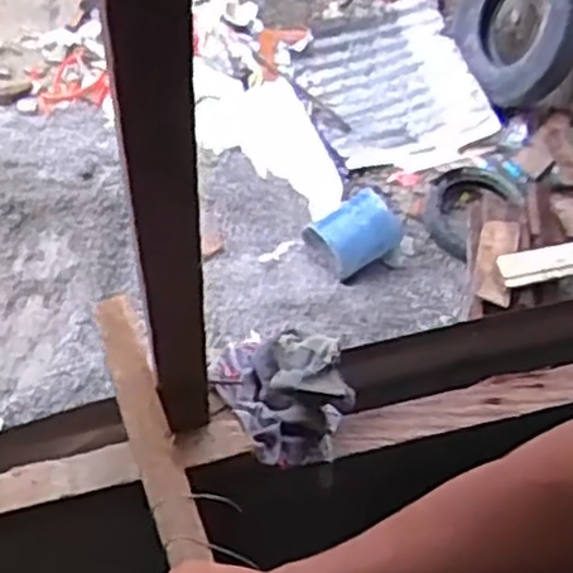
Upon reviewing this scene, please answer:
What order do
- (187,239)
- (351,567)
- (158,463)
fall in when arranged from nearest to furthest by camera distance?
1. (351,567)
2. (187,239)
3. (158,463)

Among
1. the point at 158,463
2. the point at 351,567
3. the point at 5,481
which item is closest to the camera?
the point at 351,567

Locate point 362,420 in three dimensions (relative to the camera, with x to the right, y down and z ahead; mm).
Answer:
(77, 136, 852)

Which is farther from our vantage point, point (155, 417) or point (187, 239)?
point (155, 417)

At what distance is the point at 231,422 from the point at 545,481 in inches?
15.72

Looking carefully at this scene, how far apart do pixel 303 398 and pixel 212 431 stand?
91mm

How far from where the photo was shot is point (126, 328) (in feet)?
2.470

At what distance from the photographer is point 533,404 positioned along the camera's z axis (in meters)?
0.880

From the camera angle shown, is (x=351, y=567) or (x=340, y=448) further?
(x=340, y=448)

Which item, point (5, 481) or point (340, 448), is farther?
point (340, 448)

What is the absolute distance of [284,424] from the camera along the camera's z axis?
821 mm

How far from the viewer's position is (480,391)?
88.0cm

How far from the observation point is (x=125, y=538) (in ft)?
2.752

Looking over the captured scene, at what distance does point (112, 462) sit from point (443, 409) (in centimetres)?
33.8

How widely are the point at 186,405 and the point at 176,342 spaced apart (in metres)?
0.119

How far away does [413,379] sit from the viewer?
0.973 metres

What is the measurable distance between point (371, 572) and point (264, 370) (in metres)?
0.357

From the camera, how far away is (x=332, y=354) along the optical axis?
82.2cm

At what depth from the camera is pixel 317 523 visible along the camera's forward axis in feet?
3.624

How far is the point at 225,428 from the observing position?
0.786 metres

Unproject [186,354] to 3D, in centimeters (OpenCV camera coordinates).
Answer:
(-8.1, 5.5, 68.5)

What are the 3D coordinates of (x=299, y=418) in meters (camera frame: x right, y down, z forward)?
(0.013, 0.129, 0.825)
